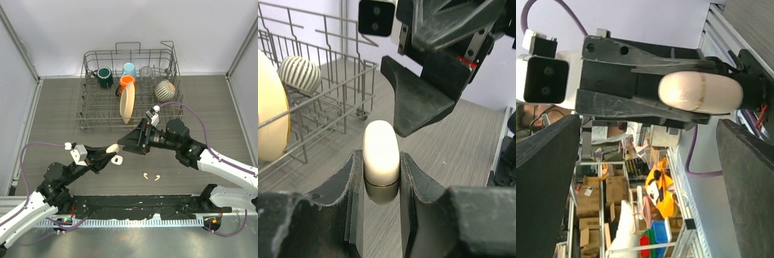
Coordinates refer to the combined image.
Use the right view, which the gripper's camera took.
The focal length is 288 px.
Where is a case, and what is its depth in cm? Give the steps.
Position in the image: (700, 92)
Edges: (658, 86), (743, 98)
Size in pixels = sqrt((743 - 658)^2 + (98 - 86)^2) = 86 px
True size ≈ 5.0 cm
Depth = focal length * true size / size in pixels = 288 * 5.0 / 86 = 16.7 cm
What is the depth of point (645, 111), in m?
0.207
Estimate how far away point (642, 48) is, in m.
0.246
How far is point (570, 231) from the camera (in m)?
3.423
